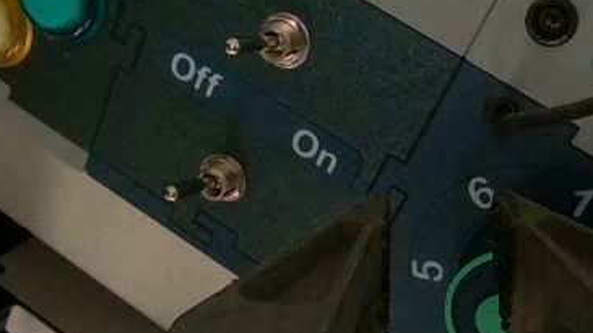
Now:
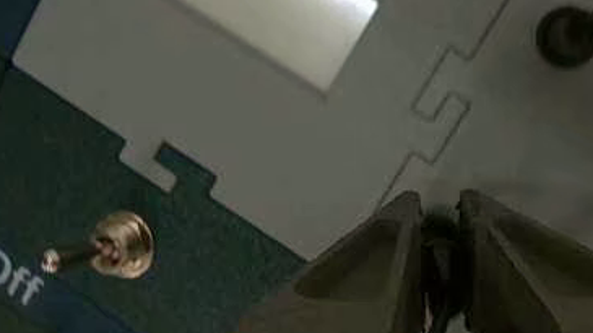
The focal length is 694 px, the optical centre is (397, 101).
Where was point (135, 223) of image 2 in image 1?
[293, 21]
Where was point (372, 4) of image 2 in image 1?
out of view
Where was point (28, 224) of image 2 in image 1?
[206, 29]
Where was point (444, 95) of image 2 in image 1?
out of view
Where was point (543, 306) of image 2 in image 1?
on the gripper
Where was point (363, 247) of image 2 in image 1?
on the gripper
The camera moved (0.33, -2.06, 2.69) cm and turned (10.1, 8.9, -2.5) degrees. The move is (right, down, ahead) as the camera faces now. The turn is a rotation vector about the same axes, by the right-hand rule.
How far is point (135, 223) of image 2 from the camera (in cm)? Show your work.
In image 1: (293, 21)
Lens distortion: small
Corrected for the turn = (293, 21) rotated by (-10.1, -8.9, 2.5) degrees = (181, 136)
Disparity in y = 136 - 223 = -87 px
Pixels from centre = 136 - 101 = 35 px
Depth = (focal length × move down - pixels from centre × move ahead) / disparity = (694 × (-2.06) - 35 × 2.69) / (-87) = (-1429.64 - 94.15) / (-87) = -1523.79 / (-87) = 17.5 cm
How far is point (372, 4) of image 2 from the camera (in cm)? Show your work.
In image 1: out of view, so can't triangulate
Depth by eye ≈ 16.0 cm
